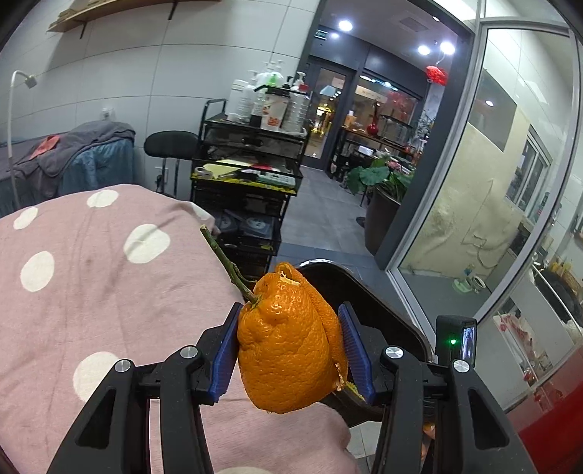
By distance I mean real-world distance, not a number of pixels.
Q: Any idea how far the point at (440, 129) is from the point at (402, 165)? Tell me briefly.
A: They're about 1112 mm apart.
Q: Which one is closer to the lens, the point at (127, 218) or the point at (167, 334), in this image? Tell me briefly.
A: I'd say the point at (167, 334).
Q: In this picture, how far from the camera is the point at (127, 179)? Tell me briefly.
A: 901 mm from the camera.
